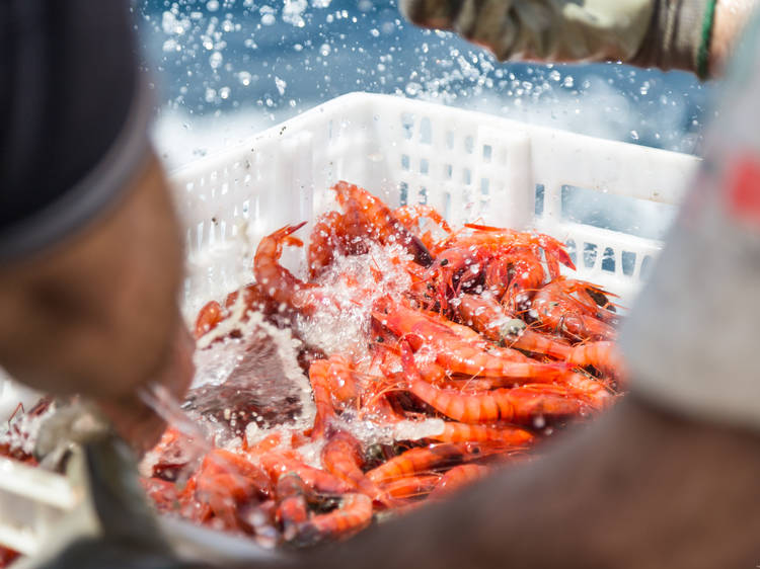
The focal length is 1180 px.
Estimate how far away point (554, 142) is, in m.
0.988
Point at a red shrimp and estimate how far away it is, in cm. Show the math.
Location: (495, 399)
Edges: (407, 387), (584, 411)
Span in the image = √((584 − 407)² + (411 − 387)²) = 179 px
Real span ≈ 12.7 cm
Depth = focal length × real span / span in the image = 1180 × 12.7 / 179 = 83.7 cm
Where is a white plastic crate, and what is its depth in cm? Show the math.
Location: (415, 174)
Edges: (176, 186), (691, 174)
Span in the image = √((691 − 176)² + (186 − 174)²) = 515 px
Real span ≈ 44.0 cm
Depth = focal length × real span / span in the image = 1180 × 44.0 / 515 = 100.8 cm
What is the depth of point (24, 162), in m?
0.449
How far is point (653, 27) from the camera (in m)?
0.688
